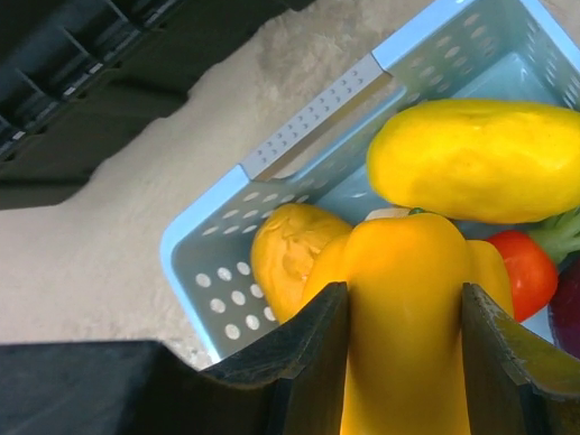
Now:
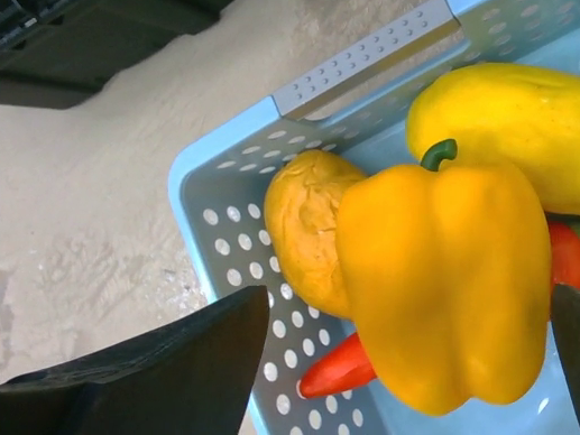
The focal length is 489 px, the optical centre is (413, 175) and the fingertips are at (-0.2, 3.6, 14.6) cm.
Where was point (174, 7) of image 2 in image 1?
[145, 97]
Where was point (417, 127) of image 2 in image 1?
[376, 168]
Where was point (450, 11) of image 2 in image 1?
[379, 67]
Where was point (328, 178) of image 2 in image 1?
[303, 228]
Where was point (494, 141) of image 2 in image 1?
[440, 170]
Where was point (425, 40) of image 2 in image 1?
[364, 95]
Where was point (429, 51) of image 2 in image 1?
[370, 101]
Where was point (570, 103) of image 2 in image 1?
[499, 127]
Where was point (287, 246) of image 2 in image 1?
[277, 295]
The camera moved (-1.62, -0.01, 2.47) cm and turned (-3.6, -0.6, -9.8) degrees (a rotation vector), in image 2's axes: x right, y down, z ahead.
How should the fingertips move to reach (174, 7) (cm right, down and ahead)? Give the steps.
Match in image 1: (145, 97)
Lens distortion: small
Without the rotation = (145, 97) rotated by (3.6, 0.6, 9.8) degrees = (168, 21)
Shift in y = 21 - 7 = 14 px
Pixels from centre = 21 - 175 = -154 px
Depth = (focal length * move down - pixels from centre * move ahead) / shift = (489 * (-0.01) - (-154) * 2.47) / 14 = (-4.89 - (-380.38)) / 14 = 375.49 / 14 = 26.8 cm
Right of the camera: about -13.3 cm
Down from the camera: about -9.3 cm
Offset = (right, down, depth) - fingertips = (-13.3, -9.3, 26.8) - (-0.2, 3.6, 14.6) = (-13.1, -12.9, 12.2) cm
Between the fingers? no
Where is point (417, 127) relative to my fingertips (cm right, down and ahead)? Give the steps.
Match in image 1: (376, 168)
Lens distortion: small
Without the rotation = (376, 168) rotated by (3.6, 0.6, 9.8) degrees = (385, 132)
Shift in x = 385 - 417 = -32 px
Pixels from centre = 385 - 413 = -28 px
Depth = (focal length * move right - pixels from centre * move ahead) / shift = (489 * (-1.62) - (-28) * 2.47) / (-32) = (-792.18 - (-69.16)) / (-32) = -723.02 / (-32) = 22.6 cm
Right of the camera = (x - centre x) * depth / focal length = (417 - 413) * 22.6 / 489 = 0.2 cm
Down from the camera = (y - centre y) * depth / focal length = (127 - 175) * 22.6 / 489 = -2.2 cm
Offset = (right, down, depth) - fingertips = (0.2, -2.2, 22.6) - (-0.2, 3.6, 14.6) = (0.4, -5.8, 8.0) cm
Between the fingers? no
